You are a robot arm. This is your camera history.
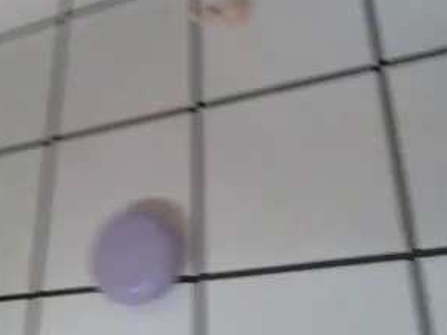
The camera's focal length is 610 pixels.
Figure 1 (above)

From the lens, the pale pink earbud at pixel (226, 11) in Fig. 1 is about 0.373 metres away.
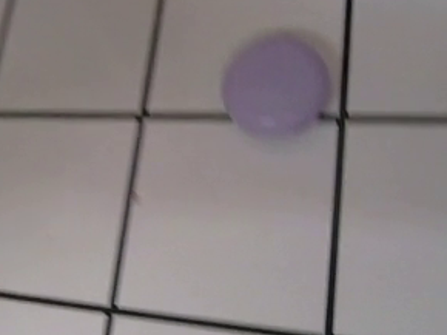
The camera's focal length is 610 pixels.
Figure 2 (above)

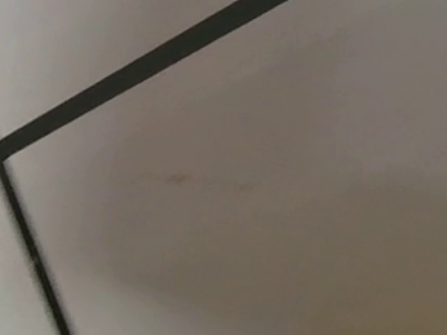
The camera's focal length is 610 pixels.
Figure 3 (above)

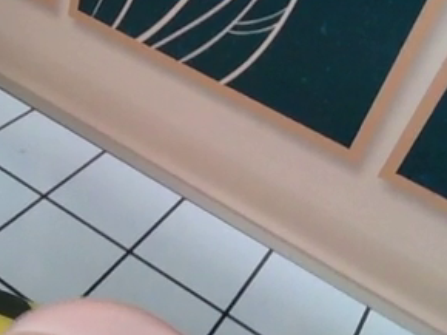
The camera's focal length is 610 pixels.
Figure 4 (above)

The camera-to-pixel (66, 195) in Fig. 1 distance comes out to 0.356 metres.
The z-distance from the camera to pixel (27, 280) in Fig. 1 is 0.340 metres.
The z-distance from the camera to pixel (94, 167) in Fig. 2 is 0.313 metres.
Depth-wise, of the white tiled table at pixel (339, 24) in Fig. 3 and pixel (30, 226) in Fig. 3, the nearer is the white tiled table at pixel (339, 24) in Fig. 3.
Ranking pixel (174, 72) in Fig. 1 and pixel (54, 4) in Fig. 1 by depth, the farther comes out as pixel (54, 4) in Fig. 1.
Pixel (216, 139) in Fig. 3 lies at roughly 0.100 metres from the camera.
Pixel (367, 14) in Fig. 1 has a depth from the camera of 0.338 metres.
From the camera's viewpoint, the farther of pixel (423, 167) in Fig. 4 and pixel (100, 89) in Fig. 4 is pixel (100, 89) in Fig. 4.
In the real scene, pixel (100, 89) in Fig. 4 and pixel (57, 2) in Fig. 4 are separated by 0.103 metres, point to point.
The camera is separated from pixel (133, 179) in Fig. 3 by 0.106 metres.
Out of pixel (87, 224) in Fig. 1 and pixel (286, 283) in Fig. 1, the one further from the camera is pixel (87, 224) in Fig. 1.
